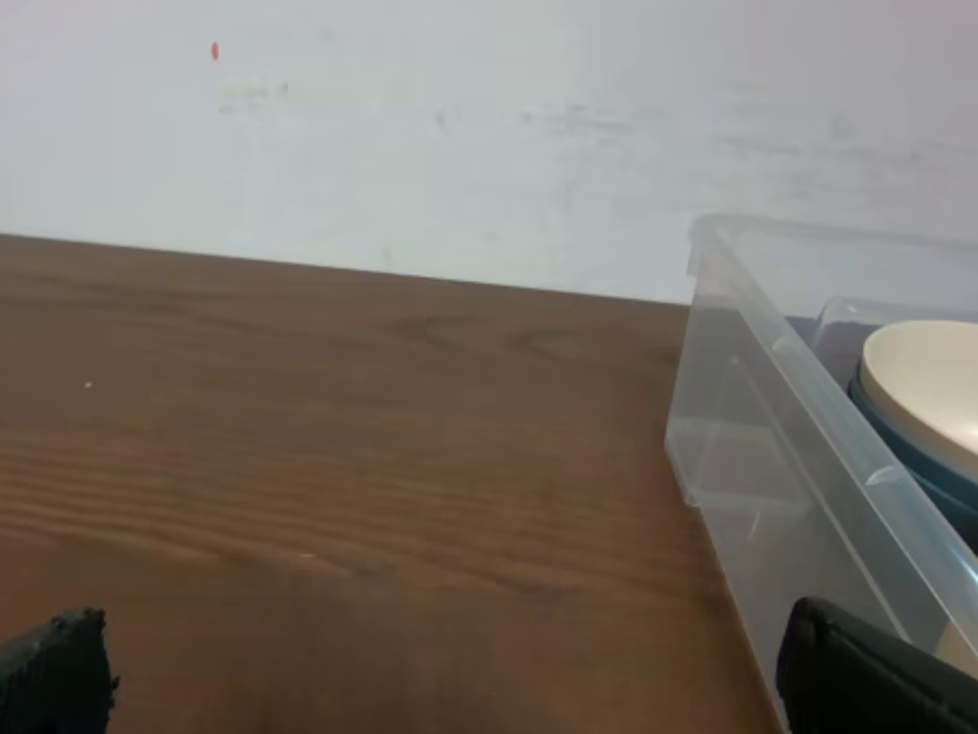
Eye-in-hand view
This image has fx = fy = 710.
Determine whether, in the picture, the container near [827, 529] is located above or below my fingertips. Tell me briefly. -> In the picture, the container near [827, 529] is above the fingertips.
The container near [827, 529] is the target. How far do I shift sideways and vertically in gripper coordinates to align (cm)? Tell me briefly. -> Move 13.6 centimeters to the right and 7.5 centimeters down.
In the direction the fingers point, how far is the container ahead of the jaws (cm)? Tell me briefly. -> That'd be 12.3 centimeters.
